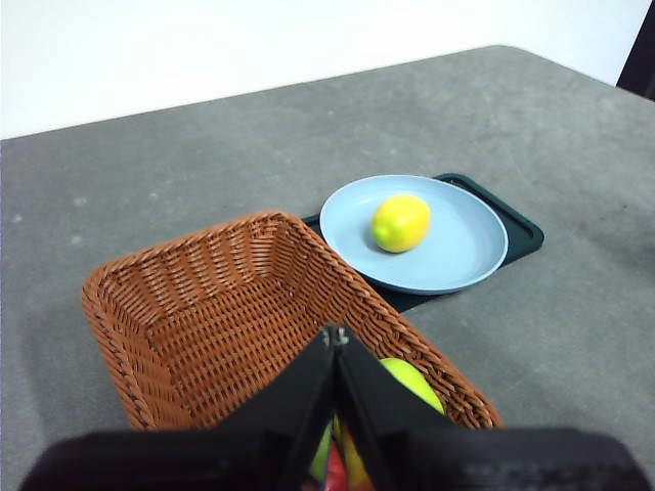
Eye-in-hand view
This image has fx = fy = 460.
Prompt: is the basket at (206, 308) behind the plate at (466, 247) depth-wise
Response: no

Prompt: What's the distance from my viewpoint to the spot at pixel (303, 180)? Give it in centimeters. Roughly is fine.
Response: 61 cm

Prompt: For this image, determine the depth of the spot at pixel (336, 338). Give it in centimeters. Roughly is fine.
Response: 12 cm

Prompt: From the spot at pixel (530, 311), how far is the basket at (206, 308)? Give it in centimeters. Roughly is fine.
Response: 31 cm

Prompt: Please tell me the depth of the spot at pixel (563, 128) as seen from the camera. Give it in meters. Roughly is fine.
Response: 0.78 m

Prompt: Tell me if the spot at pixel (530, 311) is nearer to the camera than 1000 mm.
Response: yes

